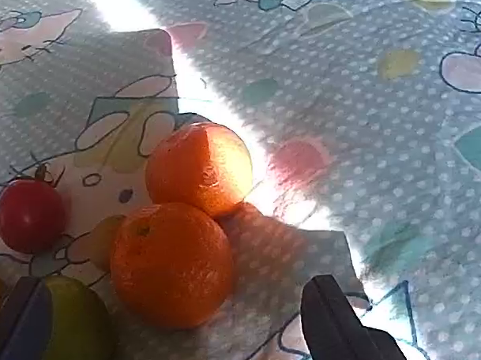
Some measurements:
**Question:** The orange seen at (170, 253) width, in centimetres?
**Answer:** 3.8 cm

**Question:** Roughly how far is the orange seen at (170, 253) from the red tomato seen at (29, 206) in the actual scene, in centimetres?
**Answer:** 8.0 cm

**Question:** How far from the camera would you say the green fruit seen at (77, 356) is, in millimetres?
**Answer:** 142 mm

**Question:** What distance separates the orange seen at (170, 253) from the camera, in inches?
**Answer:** 5.7 in

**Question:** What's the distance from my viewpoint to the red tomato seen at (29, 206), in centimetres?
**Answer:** 19.7 cm

